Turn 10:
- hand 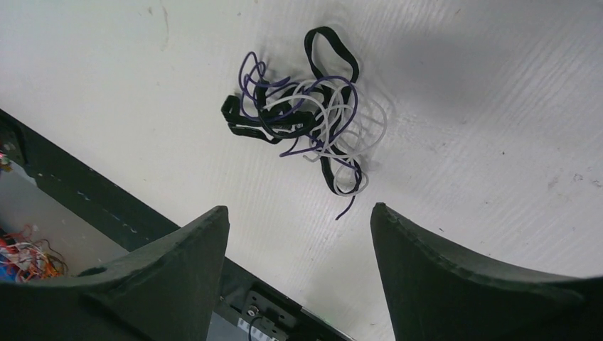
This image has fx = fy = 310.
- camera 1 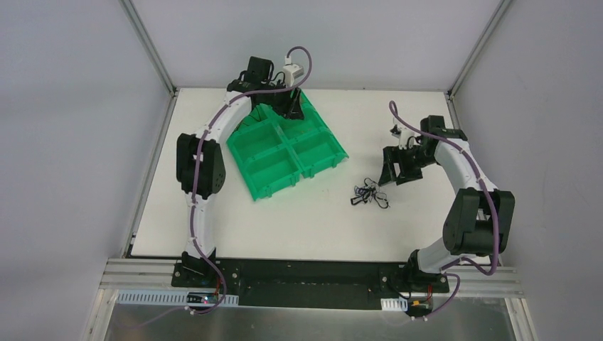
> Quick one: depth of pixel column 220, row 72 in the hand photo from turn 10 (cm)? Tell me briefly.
It's roughly 24.5 centimeters from the lens.
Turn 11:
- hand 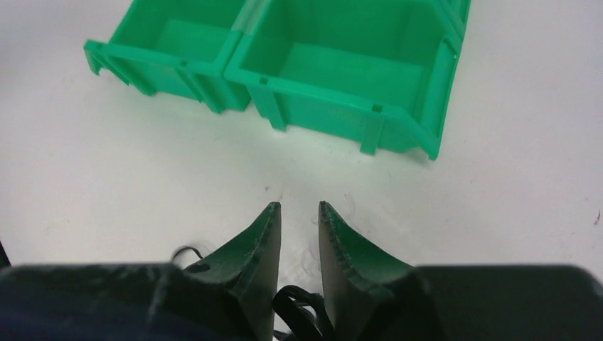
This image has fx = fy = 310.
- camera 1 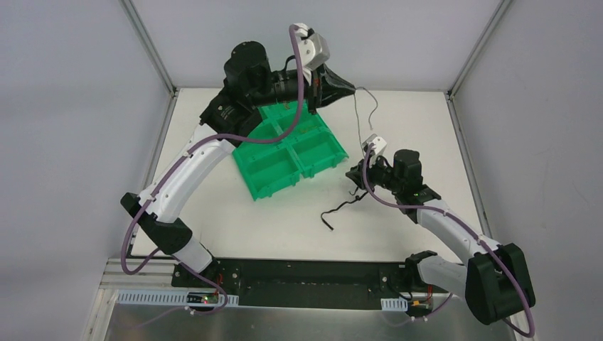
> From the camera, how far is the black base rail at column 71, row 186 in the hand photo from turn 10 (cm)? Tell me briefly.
It's roughly 45.1 centimeters from the lens.
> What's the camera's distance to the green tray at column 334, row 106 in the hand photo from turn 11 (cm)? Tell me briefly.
It's about 23.7 centimeters away.
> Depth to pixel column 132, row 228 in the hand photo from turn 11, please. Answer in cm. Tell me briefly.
29.2 centimeters, roughly.
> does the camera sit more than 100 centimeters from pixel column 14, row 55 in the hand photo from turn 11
no
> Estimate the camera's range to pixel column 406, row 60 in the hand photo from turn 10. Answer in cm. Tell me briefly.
About 18.4 centimeters from the camera.
